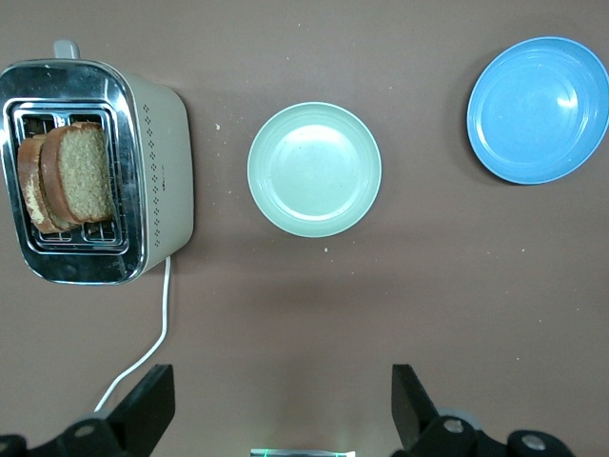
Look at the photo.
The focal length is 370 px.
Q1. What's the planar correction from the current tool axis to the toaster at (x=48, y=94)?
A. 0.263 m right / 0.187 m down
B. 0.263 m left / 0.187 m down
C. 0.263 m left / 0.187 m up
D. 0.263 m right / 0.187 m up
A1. C.

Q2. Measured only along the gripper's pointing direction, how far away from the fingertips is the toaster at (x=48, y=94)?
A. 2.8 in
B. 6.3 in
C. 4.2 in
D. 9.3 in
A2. D.

